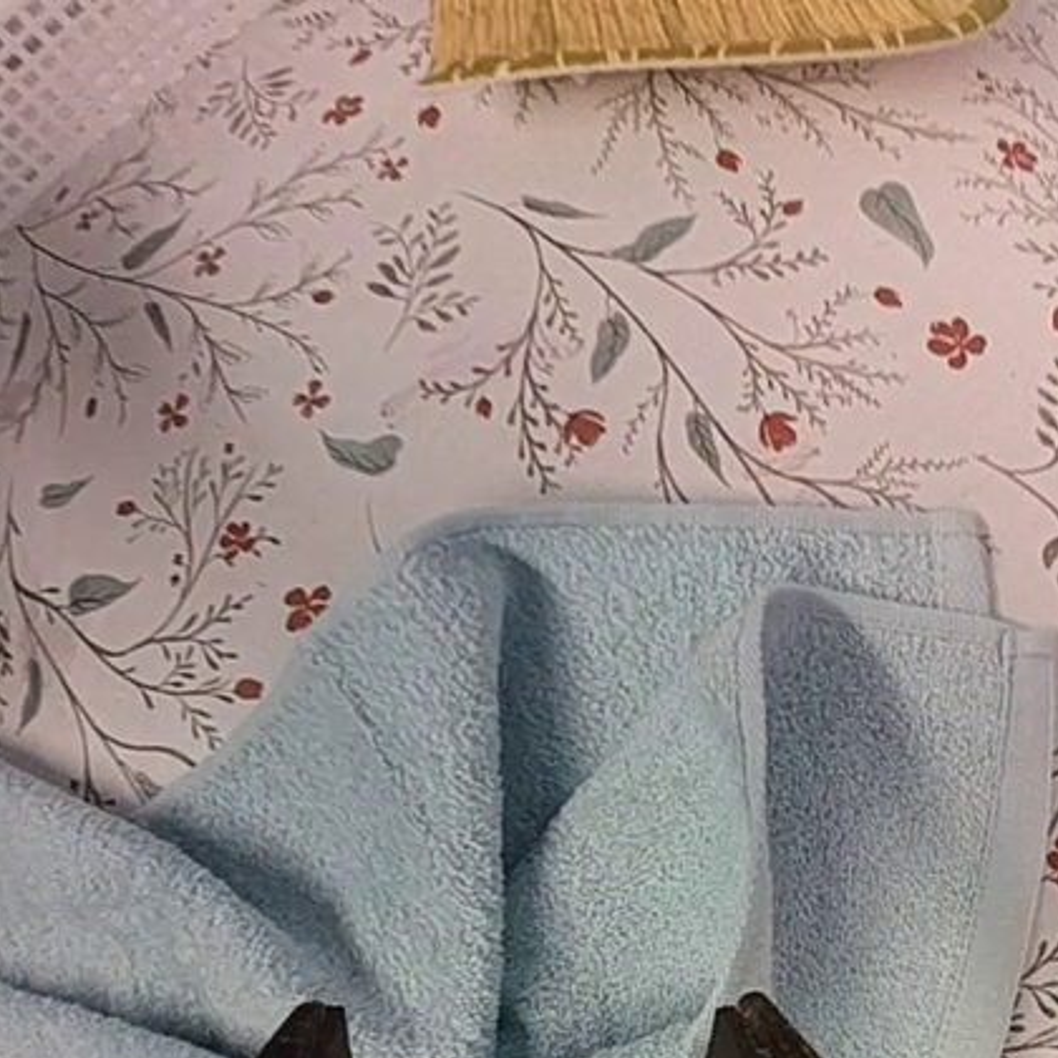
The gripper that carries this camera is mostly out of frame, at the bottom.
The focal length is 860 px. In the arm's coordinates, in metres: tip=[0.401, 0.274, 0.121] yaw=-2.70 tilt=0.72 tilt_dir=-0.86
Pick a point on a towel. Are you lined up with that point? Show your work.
Towel: pixel (605, 769)
Going straight down, the gripper lands at: (627, 926)
Offset right in the image ≈ -0.004 m
Offset up in the image ≈ 0.037 m
Image right, in the arm's axes = (cos(yaw), sin(yaw)) = (cos(-2.70), sin(-2.70)) = (-0.904, -0.427)
Image up, in the arm's axes = (-sin(yaw), cos(yaw)) = (0.427, -0.904)
Move = offset right * image right + offset up * image up = -0.004 * (-0.904, -0.427) + 0.037 * (0.427, -0.904) = (0.019, -0.032) m
Target = tip + move = (0.401, 0.274) + (0.019, -0.032) = (0.420, 0.242) m
Length of the move = sqrt(0.019^2 + (-0.032)^2) = 0.037 m
Lined up (within 0.02 m)? 0.037 >= 0.02, so no
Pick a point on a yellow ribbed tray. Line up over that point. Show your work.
Yellow ribbed tray: pixel (489, 39)
Going straight down, the gripper lands at: (627, 926)
Offset right in the image ≈ -0.024 m
Offset up in the image ≈ 0.269 m
Image right, in the arm's axes = (cos(yaw), sin(yaw)) = (cos(-2.70), sin(-2.70)) = (-0.904, -0.427)
Image up, in the arm's axes = (-sin(yaw), cos(yaw)) = (0.427, -0.904)
Move = offset right * image right + offset up * image up = -0.024 * (-0.904, -0.427) + 0.269 * (0.427, -0.904) = (0.137, -0.233) m
Target = tip + move = (0.401, 0.274) + (0.137, -0.233) = (0.538, 0.041) m
Length of the move = sqrt(0.137^2 + (-0.233)^2) = 0.270 m
Already lined up (within 0.02 m)? 0.270 >= 0.02, so no
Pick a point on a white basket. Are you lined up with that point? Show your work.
White basket: pixel (41, 76)
Going straight down, the gripper lands at: (627, 926)
Offset right in the image ≈ -0.204 m
Offset up in the image ≈ 0.301 m
Image right, in the arm's axes = (cos(yaw), sin(yaw)) = (cos(-2.70), sin(-2.70)) = (-0.904, -0.427)
Image up, in the arm's axes = (-sin(yaw), cos(yaw)) = (0.427, -0.904)
Move = offset right * image right + offset up * image up = -0.204 * (-0.904, -0.427) + 0.301 * (0.427, -0.904) = (0.313, -0.185) m
Target = tip + move = (0.401, 0.274) + (0.313, -0.185) = (0.714, 0.089) m
Length of the move = sqrt(0.313^2 + (-0.185)^2) = 0.364 m
Lined up (within 0.02 m)? 0.364 >= 0.02, so no
